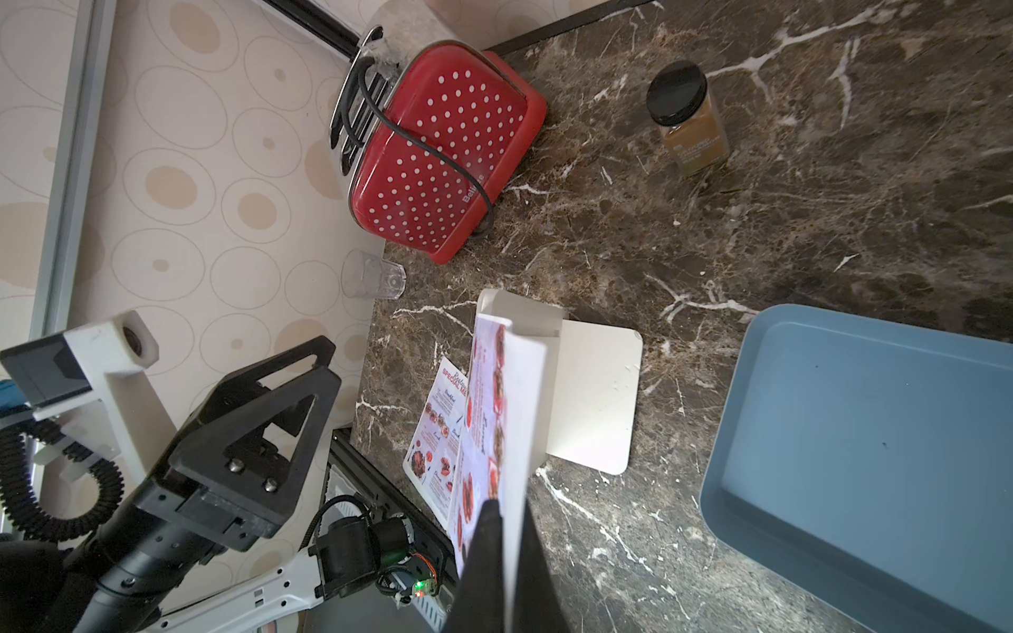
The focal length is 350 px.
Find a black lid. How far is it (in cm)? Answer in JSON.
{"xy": [677, 90], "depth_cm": 27.7}
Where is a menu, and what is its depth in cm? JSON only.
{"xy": [430, 460], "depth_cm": 58.0}
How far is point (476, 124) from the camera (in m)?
0.43
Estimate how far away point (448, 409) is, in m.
0.56
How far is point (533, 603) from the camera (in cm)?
6.2
